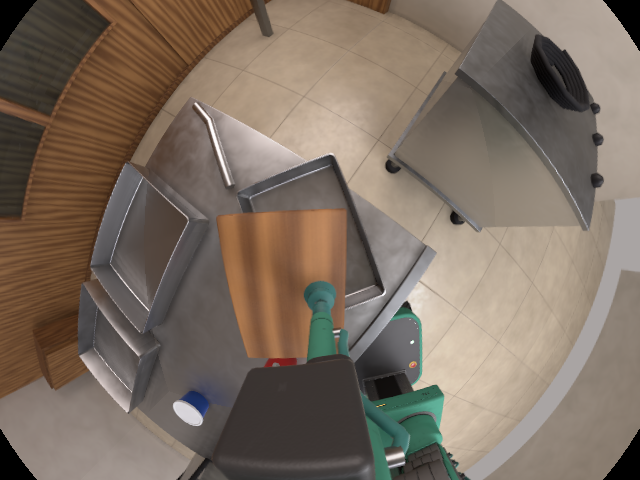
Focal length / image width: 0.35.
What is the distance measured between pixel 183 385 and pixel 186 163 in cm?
64.6

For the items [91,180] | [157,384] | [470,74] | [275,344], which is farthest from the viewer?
[91,180]

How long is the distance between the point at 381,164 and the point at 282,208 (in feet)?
3.524

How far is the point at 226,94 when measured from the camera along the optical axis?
53.20 inches

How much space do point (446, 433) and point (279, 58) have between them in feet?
12.206

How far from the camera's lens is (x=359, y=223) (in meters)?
0.405

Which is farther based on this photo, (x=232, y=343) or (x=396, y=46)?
(x=396, y=46)

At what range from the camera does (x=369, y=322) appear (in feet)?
1.528

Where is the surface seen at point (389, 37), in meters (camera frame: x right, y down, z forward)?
(0.589, -1.715, 1.278)

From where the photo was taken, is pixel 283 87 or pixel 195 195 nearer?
pixel 195 195

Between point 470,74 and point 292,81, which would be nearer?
point 470,74

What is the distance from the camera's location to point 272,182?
428mm

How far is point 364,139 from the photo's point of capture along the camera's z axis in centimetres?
132.9

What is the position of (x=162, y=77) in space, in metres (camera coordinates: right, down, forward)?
(-1.305, -1.347, 1.174)

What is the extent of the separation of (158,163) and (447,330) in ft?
6.039

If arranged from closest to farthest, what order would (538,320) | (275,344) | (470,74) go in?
(275,344), (470,74), (538,320)

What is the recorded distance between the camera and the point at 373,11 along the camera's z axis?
126.6cm

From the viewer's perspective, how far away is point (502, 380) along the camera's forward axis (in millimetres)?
1346

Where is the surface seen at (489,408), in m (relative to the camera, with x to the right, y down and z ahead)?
(1.755, 1.745, 1.360)

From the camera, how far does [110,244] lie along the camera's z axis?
45.9cm

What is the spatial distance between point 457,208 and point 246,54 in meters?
1.946

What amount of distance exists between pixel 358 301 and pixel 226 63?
79.85 inches

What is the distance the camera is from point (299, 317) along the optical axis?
229 millimetres
